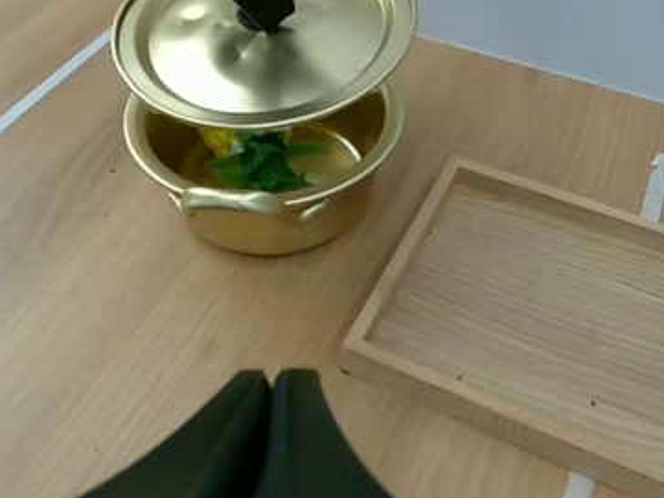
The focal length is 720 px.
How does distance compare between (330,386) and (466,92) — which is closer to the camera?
(330,386)

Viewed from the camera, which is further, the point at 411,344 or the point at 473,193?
the point at 473,193

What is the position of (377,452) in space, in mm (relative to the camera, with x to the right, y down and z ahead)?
(23, 101, 360)

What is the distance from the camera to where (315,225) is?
1.366ft

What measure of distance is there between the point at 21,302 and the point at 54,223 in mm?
61

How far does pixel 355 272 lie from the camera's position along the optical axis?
0.431 metres

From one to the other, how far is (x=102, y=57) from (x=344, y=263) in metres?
0.288

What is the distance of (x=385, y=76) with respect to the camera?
0.366 m

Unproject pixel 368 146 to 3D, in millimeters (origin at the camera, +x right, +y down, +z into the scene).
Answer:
(24, -67, 460)

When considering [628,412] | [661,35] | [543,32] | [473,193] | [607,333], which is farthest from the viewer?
[543,32]

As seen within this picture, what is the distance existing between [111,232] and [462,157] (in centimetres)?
23.9

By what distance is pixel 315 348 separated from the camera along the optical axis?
0.399 metres

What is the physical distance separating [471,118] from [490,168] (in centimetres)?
8.0

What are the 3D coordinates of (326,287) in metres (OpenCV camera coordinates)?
(-0.003, 0.022, 0.425)

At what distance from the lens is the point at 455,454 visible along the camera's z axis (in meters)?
0.358

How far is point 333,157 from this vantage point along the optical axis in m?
0.482

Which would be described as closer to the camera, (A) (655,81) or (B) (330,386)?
(B) (330,386)

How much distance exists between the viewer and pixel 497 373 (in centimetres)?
37.6

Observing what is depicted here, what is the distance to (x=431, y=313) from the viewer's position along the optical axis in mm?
401

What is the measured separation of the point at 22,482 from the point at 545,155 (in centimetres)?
37.4

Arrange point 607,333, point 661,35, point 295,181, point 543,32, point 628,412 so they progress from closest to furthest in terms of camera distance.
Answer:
point 628,412
point 607,333
point 295,181
point 661,35
point 543,32

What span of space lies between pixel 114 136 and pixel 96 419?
21.9 cm

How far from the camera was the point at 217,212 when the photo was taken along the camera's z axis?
392 millimetres
